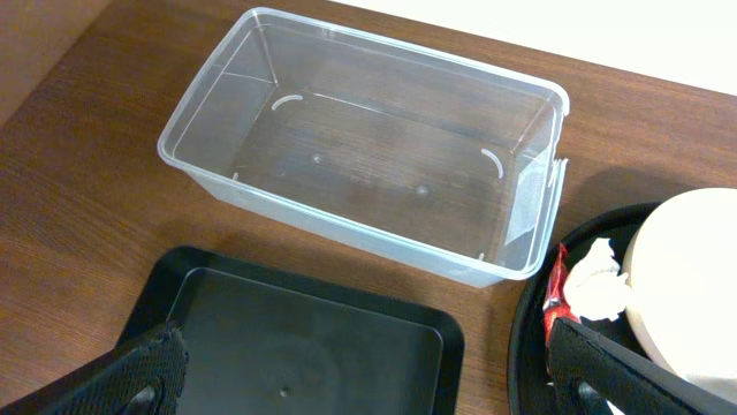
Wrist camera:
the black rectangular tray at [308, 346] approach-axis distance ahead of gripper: 17.2 cm
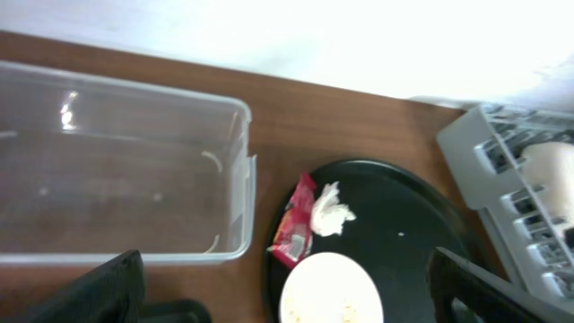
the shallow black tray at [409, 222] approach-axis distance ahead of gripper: 30.1 cm
